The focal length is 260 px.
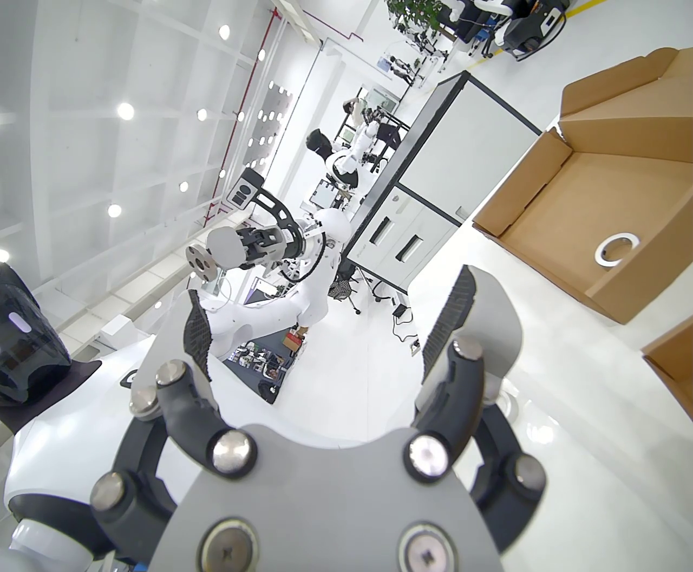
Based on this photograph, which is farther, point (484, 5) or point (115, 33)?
point (115, 33)

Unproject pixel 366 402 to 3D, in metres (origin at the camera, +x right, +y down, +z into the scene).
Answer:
(0.273, 1.018, 2.091)

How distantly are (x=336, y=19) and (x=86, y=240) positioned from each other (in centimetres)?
604.8

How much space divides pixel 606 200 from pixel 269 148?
6699 millimetres

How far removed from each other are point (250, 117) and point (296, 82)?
128.5 centimetres

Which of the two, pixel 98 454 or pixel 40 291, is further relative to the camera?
pixel 40 291

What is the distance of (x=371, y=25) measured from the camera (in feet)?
15.20

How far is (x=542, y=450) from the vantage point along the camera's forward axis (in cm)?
27.7

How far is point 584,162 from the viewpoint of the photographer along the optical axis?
41.4 cm

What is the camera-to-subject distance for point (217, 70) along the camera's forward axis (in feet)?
14.93

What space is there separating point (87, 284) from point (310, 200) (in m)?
4.25

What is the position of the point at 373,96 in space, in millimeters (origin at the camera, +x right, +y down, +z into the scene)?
(868, -3792, 5316)

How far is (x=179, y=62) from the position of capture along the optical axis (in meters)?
3.79

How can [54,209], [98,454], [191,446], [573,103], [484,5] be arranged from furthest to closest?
[54,209]
[484,5]
[573,103]
[98,454]
[191,446]

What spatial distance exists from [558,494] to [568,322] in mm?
201

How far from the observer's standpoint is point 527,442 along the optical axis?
297 mm

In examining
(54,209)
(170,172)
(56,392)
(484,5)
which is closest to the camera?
(56,392)

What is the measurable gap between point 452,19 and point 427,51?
1.63 meters

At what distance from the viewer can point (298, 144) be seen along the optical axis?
589.4 cm

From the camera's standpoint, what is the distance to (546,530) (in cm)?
23.1

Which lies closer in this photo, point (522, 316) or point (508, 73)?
point (522, 316)

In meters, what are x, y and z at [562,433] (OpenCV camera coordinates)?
(0.260, 0.174, 0.267)

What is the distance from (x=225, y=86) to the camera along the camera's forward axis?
16.236 ft
